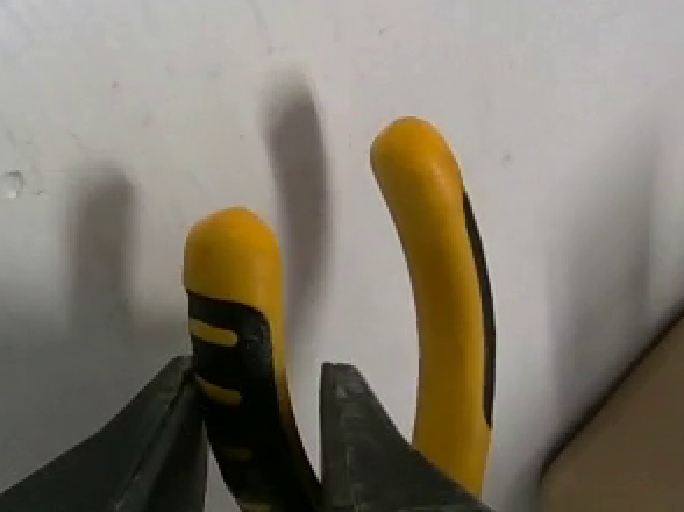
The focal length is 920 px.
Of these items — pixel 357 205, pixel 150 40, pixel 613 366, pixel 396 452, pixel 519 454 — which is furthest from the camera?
pixel 613 366

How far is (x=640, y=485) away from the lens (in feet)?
1.014

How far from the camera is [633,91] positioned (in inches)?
9.64

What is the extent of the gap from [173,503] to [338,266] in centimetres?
7.8

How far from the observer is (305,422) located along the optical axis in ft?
0.654

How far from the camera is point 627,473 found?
0.314 m

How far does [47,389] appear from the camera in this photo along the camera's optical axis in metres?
0.141

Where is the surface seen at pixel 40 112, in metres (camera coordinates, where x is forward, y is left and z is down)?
(0.118, 0.039, -0.019)

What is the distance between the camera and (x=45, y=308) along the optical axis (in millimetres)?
133

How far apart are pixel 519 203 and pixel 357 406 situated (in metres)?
0.122

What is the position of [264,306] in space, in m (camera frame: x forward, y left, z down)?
(0.124, 0.011, 0.007)

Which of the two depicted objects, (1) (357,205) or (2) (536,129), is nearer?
(1) (357,205)

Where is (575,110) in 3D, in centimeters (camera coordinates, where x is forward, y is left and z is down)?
(22.5, -5.6, -3.5)

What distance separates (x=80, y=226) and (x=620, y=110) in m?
0.162

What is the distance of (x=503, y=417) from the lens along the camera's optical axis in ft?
0.928

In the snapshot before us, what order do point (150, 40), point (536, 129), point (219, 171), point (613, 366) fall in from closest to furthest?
point (150, 40), point (219, 171), point (536, 129), point (613, 366)

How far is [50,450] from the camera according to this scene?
14.7 centimetres

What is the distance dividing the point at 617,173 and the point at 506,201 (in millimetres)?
57

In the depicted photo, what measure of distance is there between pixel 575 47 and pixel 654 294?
0.148m

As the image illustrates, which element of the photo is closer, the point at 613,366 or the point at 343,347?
the point at 343,347

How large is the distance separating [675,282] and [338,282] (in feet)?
0.662

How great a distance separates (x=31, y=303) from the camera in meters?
0.131

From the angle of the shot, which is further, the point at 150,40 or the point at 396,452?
the point at 150,40
